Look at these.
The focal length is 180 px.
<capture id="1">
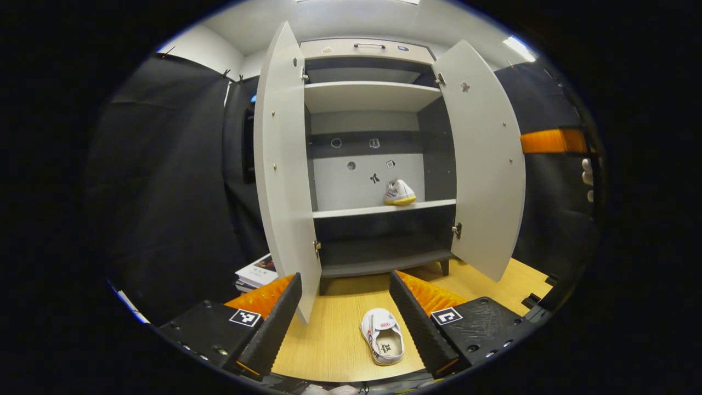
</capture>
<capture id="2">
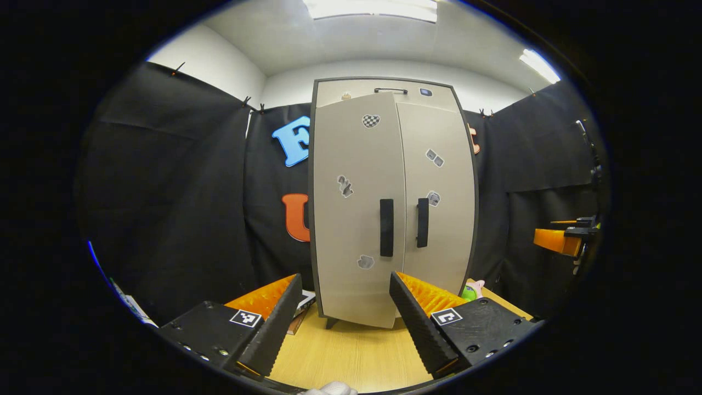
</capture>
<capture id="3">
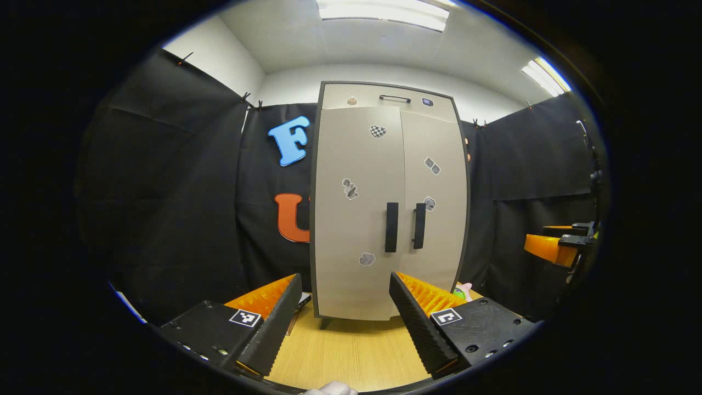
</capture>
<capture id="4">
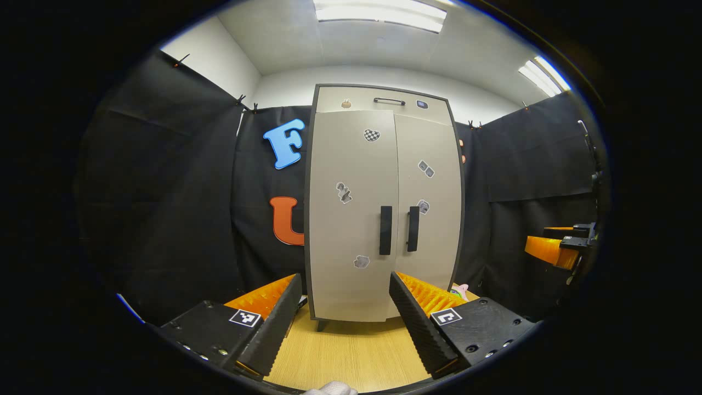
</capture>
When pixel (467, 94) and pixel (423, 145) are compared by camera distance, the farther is pixel (467, 94).
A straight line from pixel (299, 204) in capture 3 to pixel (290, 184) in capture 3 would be 153 mm long.
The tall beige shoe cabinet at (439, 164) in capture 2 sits 447 mm from the camera.
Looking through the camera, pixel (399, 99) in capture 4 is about 538 mm away.
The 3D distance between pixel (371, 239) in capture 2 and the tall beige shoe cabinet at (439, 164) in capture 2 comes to 305 mm.
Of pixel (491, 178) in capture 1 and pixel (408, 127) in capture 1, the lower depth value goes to pixel (491, 178) in capture 1.
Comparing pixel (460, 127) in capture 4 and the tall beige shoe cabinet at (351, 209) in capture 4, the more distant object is pixel (460, 127) in capture 4.
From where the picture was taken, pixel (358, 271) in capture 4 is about 464 mm away.
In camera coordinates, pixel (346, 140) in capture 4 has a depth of 476 mm.
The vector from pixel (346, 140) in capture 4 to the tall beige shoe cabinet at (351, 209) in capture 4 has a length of 222 mm.
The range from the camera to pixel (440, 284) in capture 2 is 448 mm.
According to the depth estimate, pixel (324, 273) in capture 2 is 467 mm from the camera.
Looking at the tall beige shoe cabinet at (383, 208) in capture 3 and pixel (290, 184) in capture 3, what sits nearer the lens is the tall beige shoe cabinet at (383, 208) in capture 3.
